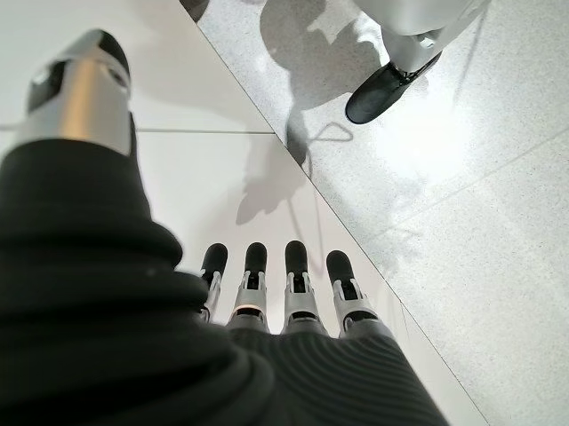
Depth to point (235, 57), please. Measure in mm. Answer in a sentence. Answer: Measured from the camera, point (235, 57) is 613 mm away.
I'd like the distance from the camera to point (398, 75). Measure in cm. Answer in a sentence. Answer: From where the picture was taken, point (398, 75) is about 48.1 cm away.
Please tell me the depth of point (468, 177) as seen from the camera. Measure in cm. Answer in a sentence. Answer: Point (468, 177) has a depth from the camera of 54.4 cm.
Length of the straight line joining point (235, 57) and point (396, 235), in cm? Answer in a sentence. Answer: Measured in 3D, the distance from point (235, 57) to point (396, 235) is 51.5 cm.
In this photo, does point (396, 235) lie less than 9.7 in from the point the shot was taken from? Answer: no
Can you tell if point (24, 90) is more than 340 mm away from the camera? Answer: no
